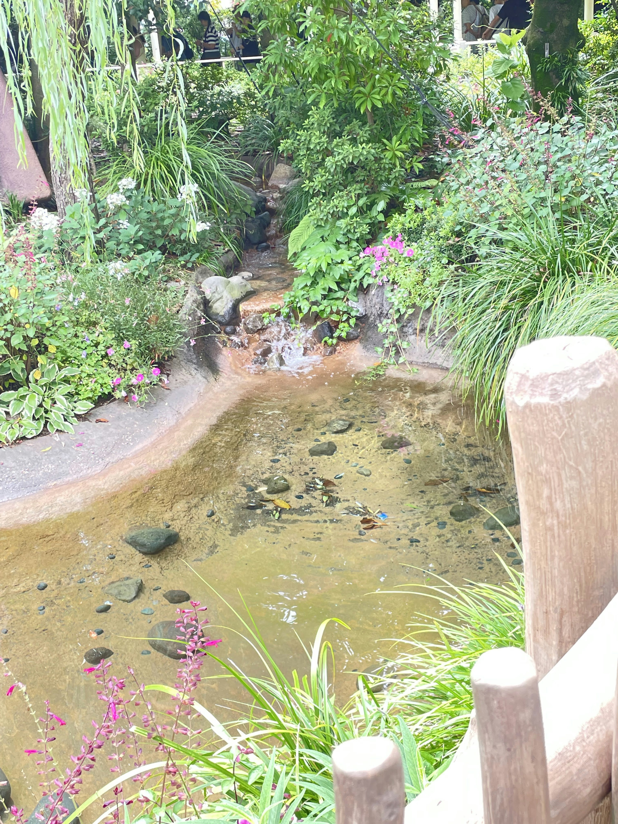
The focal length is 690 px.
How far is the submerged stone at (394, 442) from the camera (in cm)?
494.5
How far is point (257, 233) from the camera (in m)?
8.48
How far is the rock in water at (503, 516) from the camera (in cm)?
395.5
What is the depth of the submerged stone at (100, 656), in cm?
324.8
